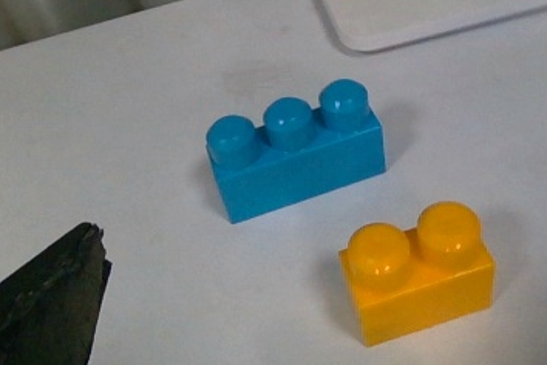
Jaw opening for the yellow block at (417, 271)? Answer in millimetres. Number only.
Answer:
63
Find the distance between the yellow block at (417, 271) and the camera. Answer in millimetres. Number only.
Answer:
268
